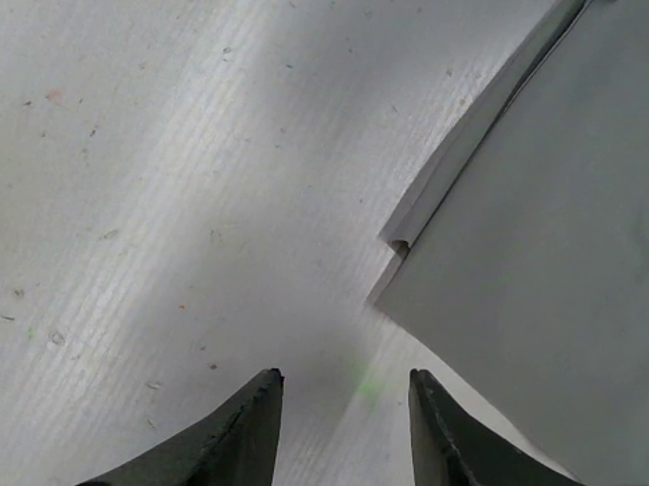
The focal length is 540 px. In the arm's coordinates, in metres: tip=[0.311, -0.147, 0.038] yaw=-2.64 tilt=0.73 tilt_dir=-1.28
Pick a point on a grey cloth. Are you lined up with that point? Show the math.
Grey cloth: at (609, 270)
Going straight down, the gripper lands at: (334, 351)
Gap right in the image ≈ 0.100 m
Gap up in the image ≈ 0.025 m
Image right, in the arm's axes = (cos(yaw), sin(yaw)) = (cos(-2.64), sin(-2.64)) = (-0.877, -0.481)
Image up, in the arm's axes = (-sin(yaw), cos(yaw)) = (0.481, -0.877)
Move = gap right × image right + gap up × image up = 0.100 × (-0.877, -0.481) + 0.025 × (0.481, -0.877) = (-0.076, -0.070) m
Target = tip + move = (0.311, -0.147) + (-0.076, -0.070) = (0.235, -0.217) m
Length of the move = √((-0.076)² + (-0.070)²) = 0.103 m
Lined up (within 0.02 m)? 0.103 ≥ 0.02, so no
